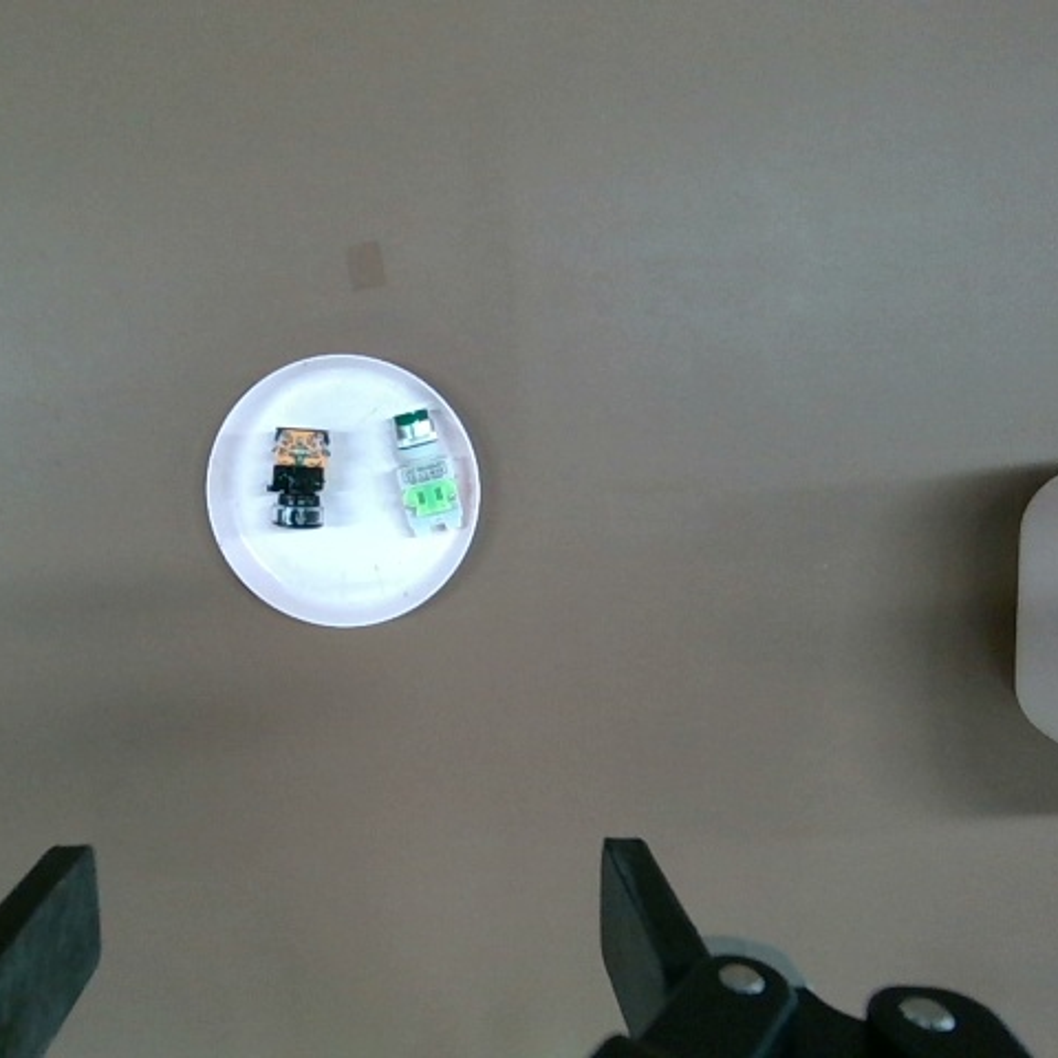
Side to side, the width of the white plate is about 187 mm.
The orange switch has a depth from the camera of 571 mm.
